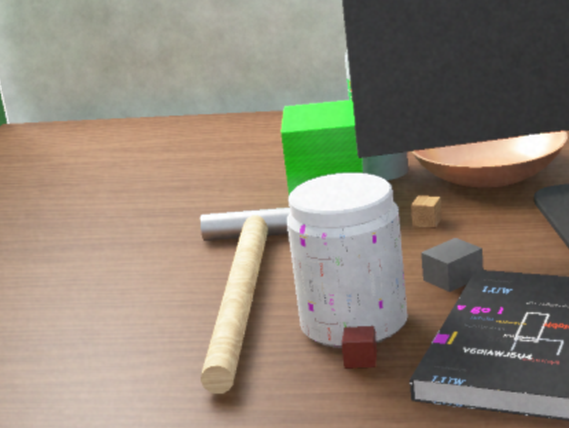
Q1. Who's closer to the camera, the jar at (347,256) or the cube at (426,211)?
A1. jar

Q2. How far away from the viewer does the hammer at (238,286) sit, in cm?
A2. 93.6

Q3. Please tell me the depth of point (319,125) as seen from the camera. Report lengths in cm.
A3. 110.1

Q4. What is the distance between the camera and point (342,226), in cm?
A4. 82.1

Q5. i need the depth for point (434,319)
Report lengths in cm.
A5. 88.9

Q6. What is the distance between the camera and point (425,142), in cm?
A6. 98.3

